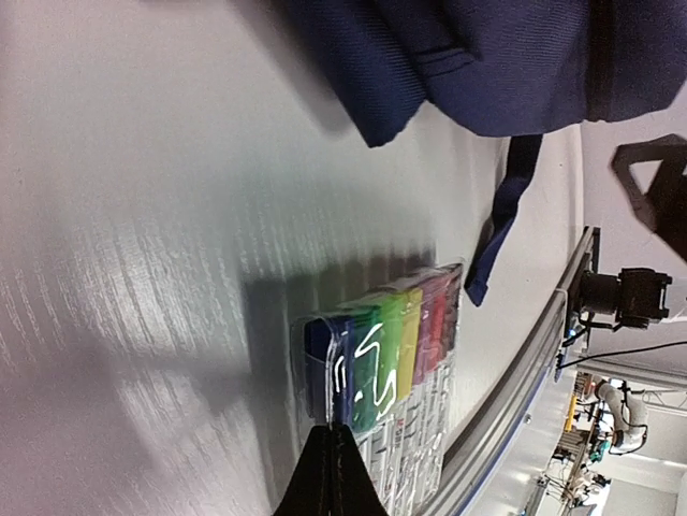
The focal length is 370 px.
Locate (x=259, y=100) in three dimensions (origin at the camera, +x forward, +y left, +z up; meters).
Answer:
(0.098, 0.022, 0.044)

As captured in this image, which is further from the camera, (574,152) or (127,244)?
(574,152)

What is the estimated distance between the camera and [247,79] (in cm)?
9.5

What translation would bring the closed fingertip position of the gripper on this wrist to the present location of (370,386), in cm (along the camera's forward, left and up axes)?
(1.7, -1.1, 0.9)

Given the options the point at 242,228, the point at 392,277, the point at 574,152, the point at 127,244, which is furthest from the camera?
the point at 574,152

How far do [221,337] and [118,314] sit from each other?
0.100ft

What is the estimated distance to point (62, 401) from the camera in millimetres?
66

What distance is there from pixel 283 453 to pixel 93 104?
0.400 feet

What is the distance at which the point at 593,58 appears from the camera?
0.089 meters

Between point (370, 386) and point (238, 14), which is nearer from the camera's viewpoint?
point (238, 14)

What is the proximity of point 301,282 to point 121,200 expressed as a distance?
0.060 meters

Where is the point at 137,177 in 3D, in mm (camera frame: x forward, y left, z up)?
(77, 47, 17)

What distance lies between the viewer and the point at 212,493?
0.096 meters

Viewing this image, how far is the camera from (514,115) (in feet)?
0.376

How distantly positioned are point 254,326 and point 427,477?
0.137 meters

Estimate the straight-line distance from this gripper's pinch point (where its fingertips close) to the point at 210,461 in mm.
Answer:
41

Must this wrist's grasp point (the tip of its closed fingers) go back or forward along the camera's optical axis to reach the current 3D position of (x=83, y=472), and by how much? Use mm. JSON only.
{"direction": "back", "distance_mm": 26}

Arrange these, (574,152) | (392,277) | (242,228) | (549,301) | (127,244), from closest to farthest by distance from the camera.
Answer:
(127,244)
(242,228)
(392,277)
(549,301)
(574,152)

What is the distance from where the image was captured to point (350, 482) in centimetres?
6.5

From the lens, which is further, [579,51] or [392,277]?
[392,277]

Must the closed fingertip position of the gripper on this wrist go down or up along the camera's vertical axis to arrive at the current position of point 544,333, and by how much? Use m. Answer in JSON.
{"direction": "down", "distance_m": 0.038}

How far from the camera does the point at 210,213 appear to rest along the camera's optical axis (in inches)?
3.63

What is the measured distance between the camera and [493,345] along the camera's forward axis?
9.99 inches

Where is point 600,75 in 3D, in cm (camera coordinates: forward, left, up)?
(9.3, -9.2, 6.1)

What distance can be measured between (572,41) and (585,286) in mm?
498

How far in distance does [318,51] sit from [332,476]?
10.7cm

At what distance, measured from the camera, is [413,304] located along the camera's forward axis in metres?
0.124
